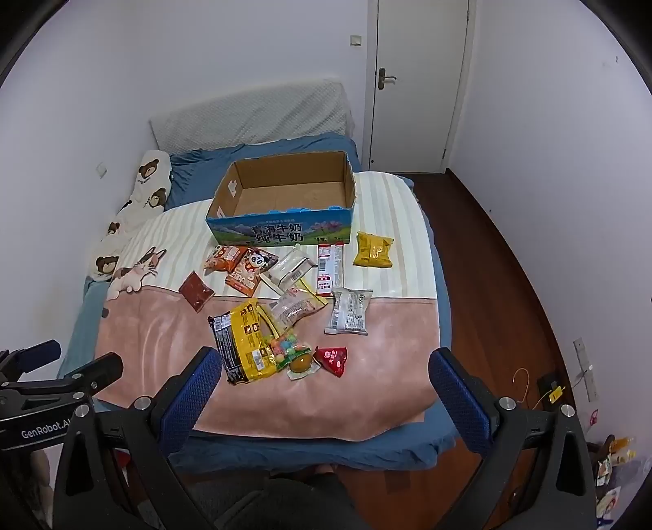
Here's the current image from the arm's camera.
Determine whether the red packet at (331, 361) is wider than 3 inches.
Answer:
Nope.
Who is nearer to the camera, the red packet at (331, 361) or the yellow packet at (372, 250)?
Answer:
The red packet is nearer the lens.
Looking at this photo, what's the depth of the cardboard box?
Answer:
Depth: 20.9 inches.
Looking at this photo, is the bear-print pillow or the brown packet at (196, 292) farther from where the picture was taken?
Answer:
The bear-print pillow is more distant.
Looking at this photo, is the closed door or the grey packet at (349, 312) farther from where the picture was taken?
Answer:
The more distant is the closed door.
